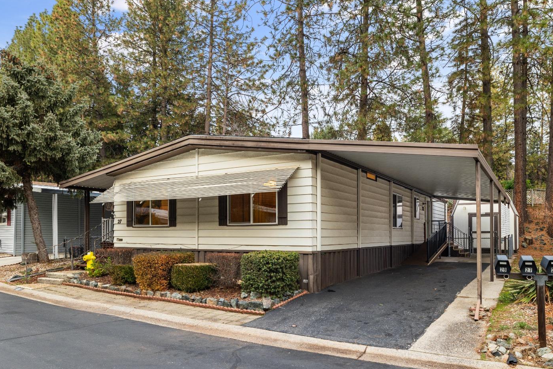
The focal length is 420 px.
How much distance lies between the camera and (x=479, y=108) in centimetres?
1950

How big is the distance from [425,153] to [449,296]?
322cm

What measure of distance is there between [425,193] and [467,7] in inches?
313

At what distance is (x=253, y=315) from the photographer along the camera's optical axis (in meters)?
7.85

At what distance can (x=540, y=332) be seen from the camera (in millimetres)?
5261

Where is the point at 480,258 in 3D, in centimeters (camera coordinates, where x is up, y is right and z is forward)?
(-131, 361, 746)

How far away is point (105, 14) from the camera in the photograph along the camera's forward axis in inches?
878

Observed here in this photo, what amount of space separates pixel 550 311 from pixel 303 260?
4536 mm

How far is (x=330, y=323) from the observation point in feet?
23.0

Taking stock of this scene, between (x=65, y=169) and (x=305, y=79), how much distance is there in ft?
35.3

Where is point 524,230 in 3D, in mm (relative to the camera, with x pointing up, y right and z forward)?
(-2224, 11936, 20238)

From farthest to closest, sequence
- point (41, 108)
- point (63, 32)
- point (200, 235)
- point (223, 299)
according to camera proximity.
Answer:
point (63, 32) → point (41, 108) → point (200, 235) → point (223, 299)

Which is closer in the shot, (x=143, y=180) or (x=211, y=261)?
(x=211, y=261)

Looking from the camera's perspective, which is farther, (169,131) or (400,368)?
(169,131)

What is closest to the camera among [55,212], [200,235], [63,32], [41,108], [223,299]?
[223,299]

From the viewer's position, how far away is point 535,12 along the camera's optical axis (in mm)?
15639

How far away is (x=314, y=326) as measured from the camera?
22.6ft

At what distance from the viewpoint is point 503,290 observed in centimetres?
877

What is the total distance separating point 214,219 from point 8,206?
9.21 meters

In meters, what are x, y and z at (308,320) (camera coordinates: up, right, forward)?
(-2.30, 0.54, 7.19)

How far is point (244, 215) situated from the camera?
10.2 metres

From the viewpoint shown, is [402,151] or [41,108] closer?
[402,151]

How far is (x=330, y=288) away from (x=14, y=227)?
15460 millimetres
